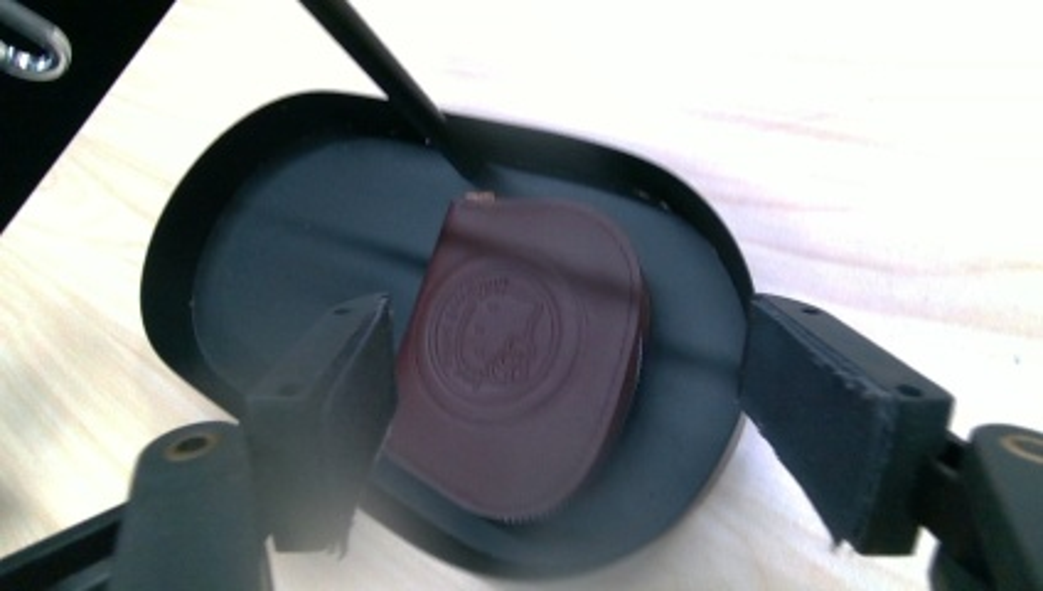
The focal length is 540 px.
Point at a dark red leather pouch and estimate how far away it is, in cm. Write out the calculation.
Location: (517, 358)
Edges: (469, 512), (571, 206)
Apparent size = √((571 - 469)² + (512 - 206)²) = 323 px
Actual size ≈ 10.6 cm
Distance from the camera = focal length · actual size / apparent size = 540 · 10.6 / 323 = 17.7 cm
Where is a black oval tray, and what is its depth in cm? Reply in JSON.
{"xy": [271, 247], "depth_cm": 28.5}
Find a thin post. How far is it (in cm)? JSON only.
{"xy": [382, 75], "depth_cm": 18.9}
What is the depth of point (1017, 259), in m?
0.16
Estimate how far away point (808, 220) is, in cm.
19.1
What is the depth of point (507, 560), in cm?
18.4
